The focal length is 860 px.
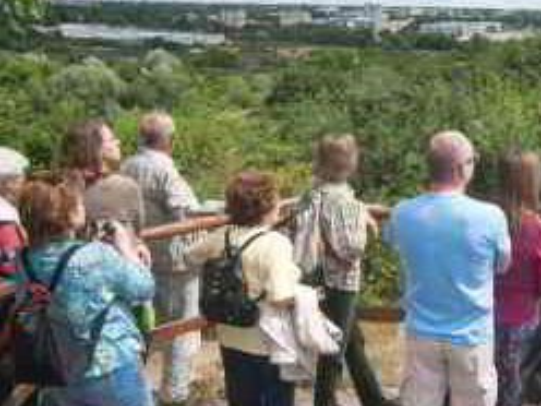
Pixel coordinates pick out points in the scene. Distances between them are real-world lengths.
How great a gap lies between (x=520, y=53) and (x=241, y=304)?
27661mm

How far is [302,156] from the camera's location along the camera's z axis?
17.6 m

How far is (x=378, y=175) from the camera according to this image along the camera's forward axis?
14.1 metres

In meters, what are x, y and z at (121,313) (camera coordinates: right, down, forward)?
(-0.54, 0.42, 3.51)

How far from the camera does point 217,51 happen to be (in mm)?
78570

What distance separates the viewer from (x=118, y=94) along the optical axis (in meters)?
27.5

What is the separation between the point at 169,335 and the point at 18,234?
52.5 inches

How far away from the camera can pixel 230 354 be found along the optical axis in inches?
155

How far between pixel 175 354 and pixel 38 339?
192cm

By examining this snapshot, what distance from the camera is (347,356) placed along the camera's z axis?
493cm

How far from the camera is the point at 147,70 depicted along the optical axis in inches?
1308

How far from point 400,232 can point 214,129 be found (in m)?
15.7

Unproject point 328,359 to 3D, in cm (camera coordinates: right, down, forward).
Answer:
(35, 90, 498)

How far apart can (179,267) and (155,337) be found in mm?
425

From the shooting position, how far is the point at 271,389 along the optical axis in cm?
398

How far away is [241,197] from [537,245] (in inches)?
51.2

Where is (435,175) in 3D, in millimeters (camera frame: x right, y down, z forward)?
(664, -111, 3422)

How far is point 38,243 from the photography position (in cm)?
346
